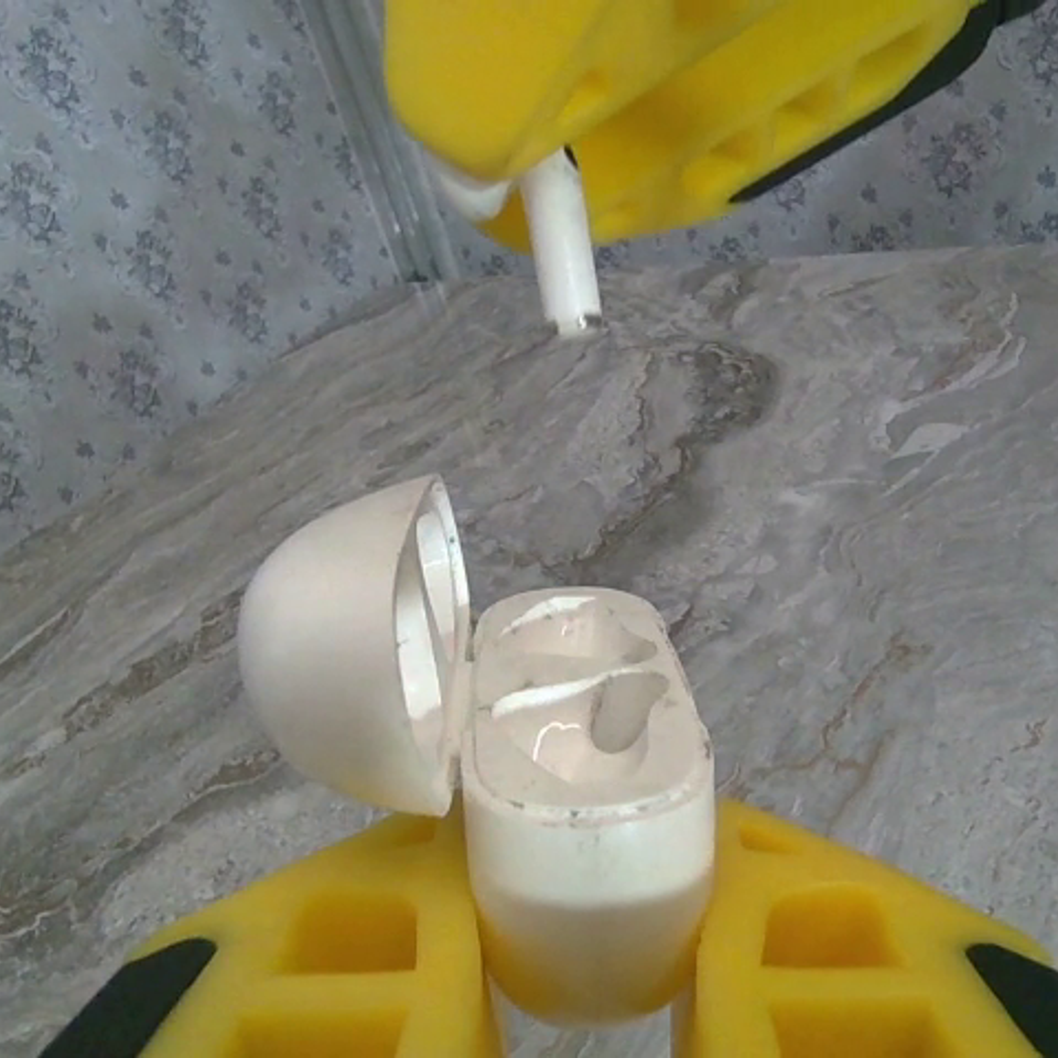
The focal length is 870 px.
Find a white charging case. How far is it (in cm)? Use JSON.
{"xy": [587, 816], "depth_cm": 6.0}
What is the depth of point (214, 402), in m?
0.637
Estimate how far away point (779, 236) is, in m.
0.678
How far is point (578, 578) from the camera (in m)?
0.364
